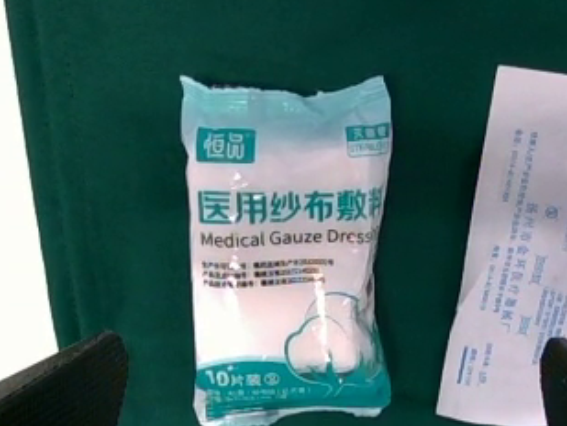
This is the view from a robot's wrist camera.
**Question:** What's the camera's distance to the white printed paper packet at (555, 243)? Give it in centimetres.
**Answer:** 20.7 cm

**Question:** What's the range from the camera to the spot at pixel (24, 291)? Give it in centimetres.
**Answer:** 22.9 cm

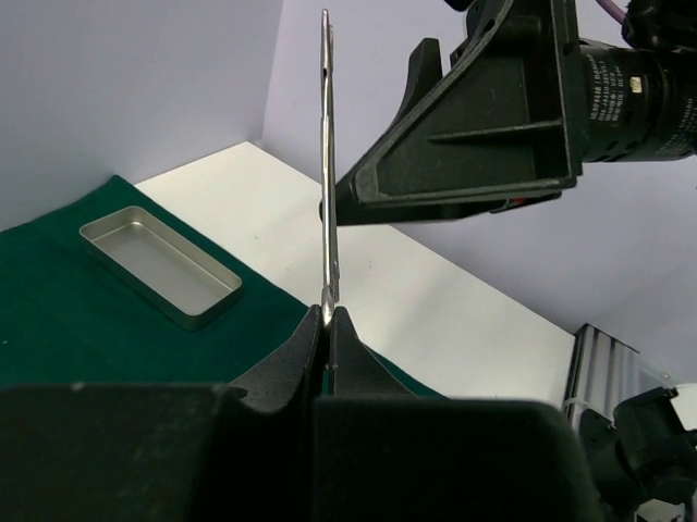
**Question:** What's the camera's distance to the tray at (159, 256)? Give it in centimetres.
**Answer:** 56.2 cm

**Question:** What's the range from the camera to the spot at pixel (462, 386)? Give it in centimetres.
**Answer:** 54.9 cm

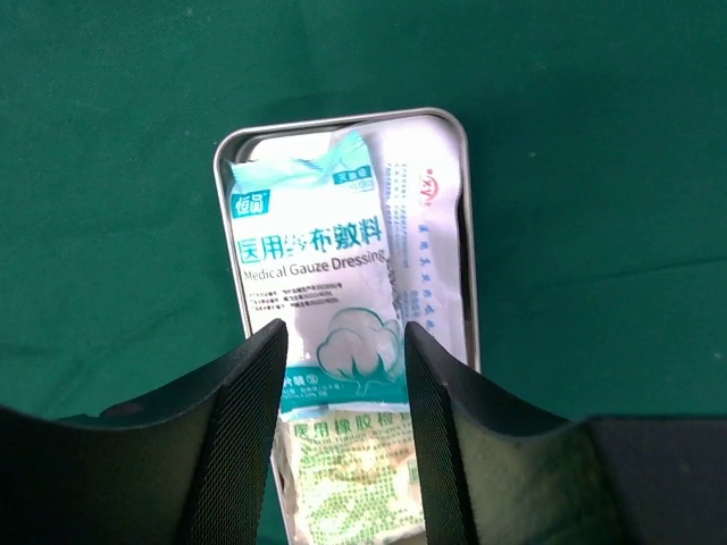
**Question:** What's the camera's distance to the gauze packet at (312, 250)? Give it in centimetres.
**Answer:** 15.6 cm

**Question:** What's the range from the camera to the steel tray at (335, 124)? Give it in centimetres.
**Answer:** 17.8 cm

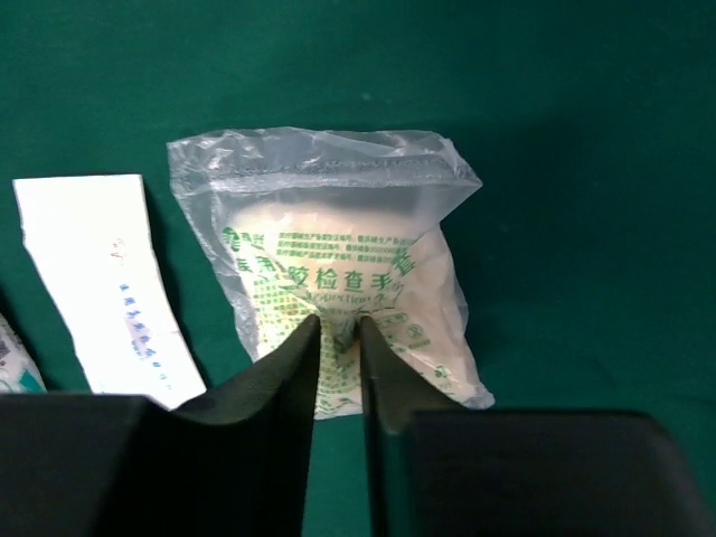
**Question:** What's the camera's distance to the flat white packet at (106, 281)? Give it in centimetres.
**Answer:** 16.3 cm

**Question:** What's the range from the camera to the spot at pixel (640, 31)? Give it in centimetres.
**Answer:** 12.3 cm

